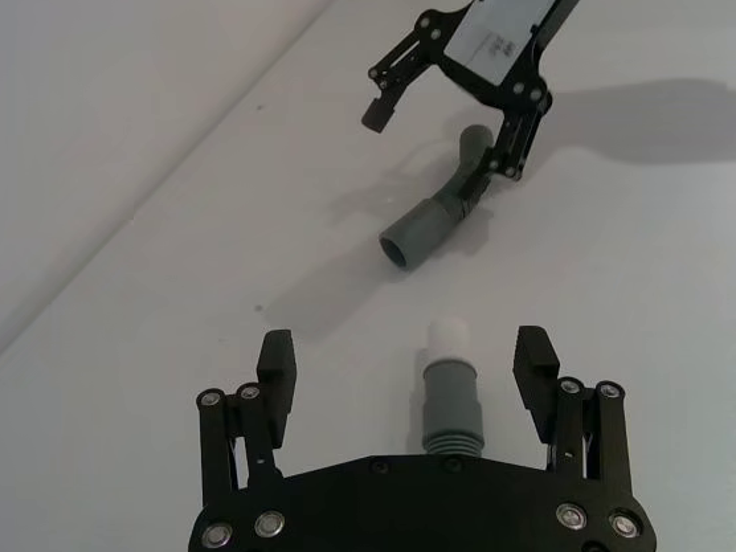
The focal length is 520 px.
distance from camera to point x=293, y=113: 56 cm.
nearer item, point x=27, y=266 vs point x=405, y=486: Point x=405, y=486.
point x=506, y=338 distance to camera: 31 cm.
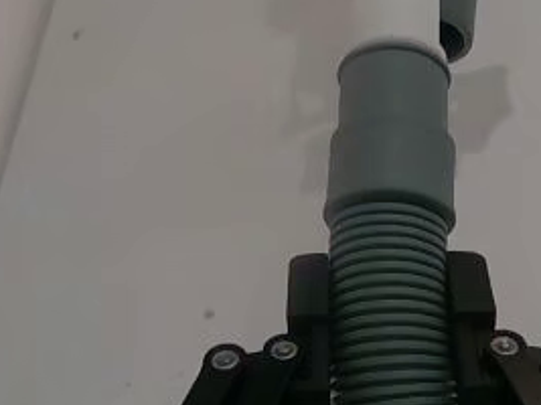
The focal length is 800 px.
distance from camera to point x=130, y=308: 40 cm.
nearer item, point x=104, y=383 vs point x=73, y=98: Point x=104, y=383.
point x=311, y=23 distance to camera: 49 cm.
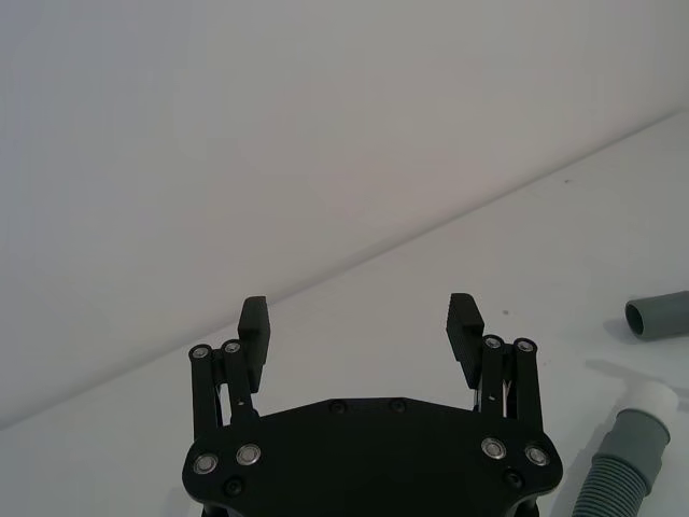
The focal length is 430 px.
distance from camera to point x=314, y=95: 36 cm.
nearer item, point x=319, y=360 vs point x=530, y=134: Point x=319, y=360.
point x=579, y=88 distance to camera: 52 cm.
